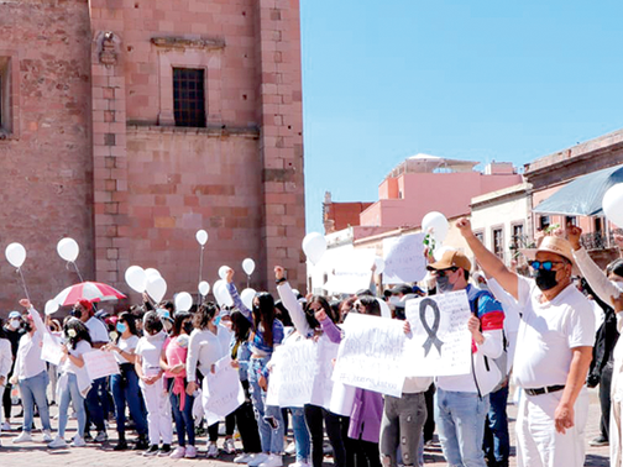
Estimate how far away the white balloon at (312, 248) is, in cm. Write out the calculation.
Edges: (315, 231), (315, 265)
Physical size ≈ 35.5 cm
Size in the image = 265 − 231 = 34 px
Focal length ≈ 810 px
Depth = focal length × physical size / size in the image = 810 × 35.5 / 34 = 845.7 cm
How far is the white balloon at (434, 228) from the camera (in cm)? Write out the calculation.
Edges: (423, 217), (446, 234)
Physical size ≈ 24.5 cm
Size in the image = √((446 − 423)² + (234 − 217)²) = 29 px
Depth = focal length × physical size / size in the image = 810 × 24.5 / 29 = 684.3 cm
